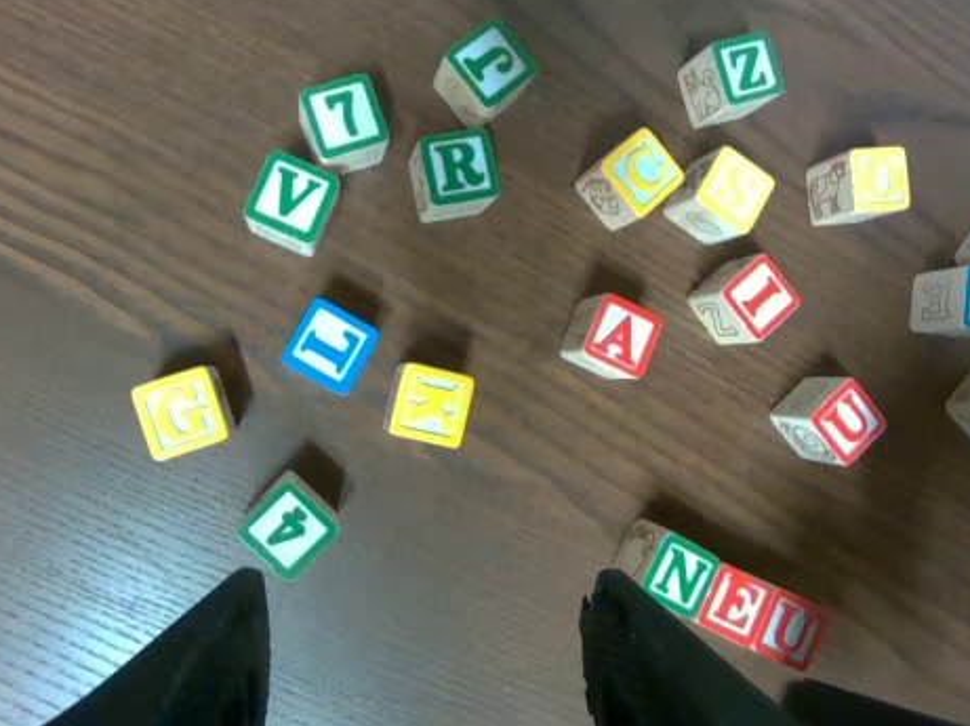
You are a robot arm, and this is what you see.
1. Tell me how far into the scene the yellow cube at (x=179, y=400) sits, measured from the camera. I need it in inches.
The depth is 10.4 inches.
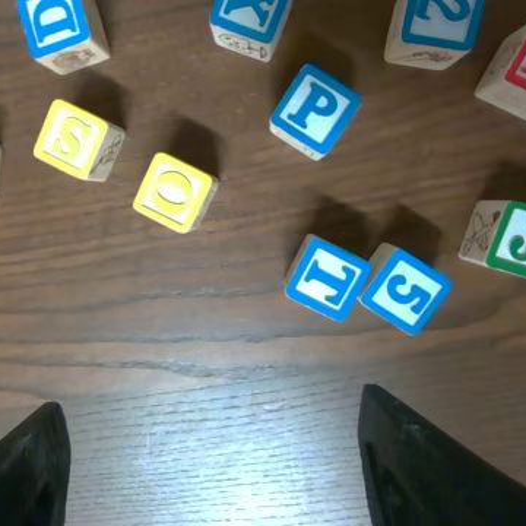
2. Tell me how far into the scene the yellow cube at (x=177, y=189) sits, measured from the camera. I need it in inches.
The depth is 8.7 inches.
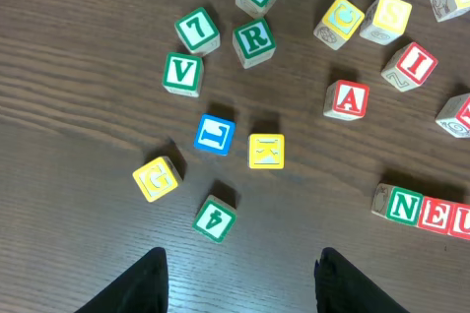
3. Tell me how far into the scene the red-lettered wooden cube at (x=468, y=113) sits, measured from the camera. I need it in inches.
The depth is 11.3 inches.
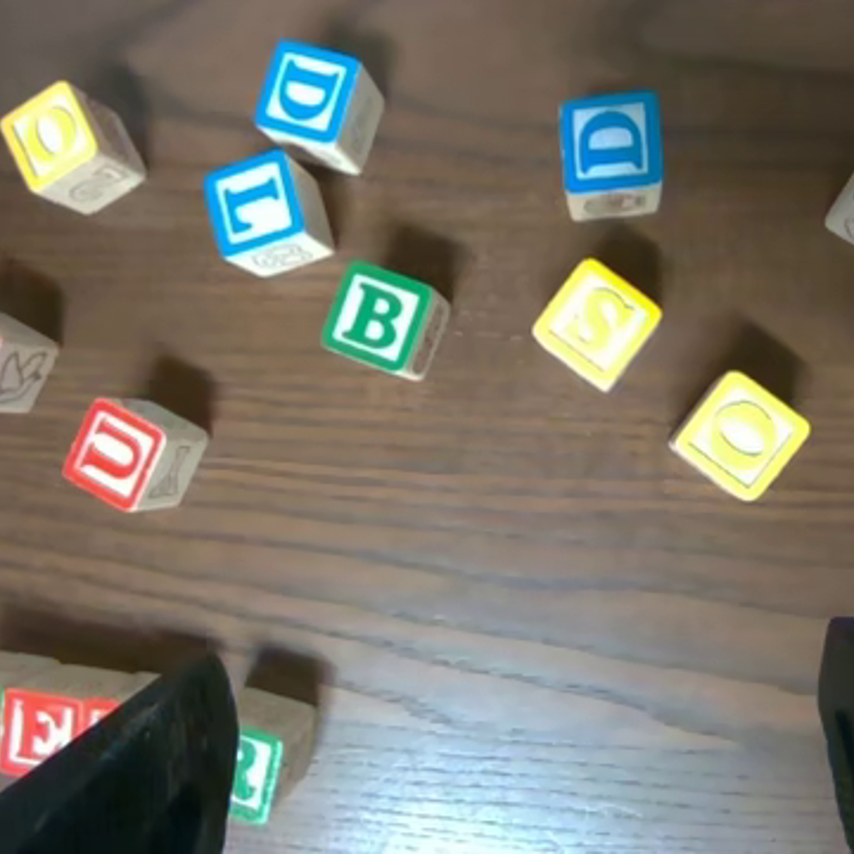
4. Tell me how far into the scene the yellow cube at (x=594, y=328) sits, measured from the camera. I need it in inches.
The depth is 9.3 inches.
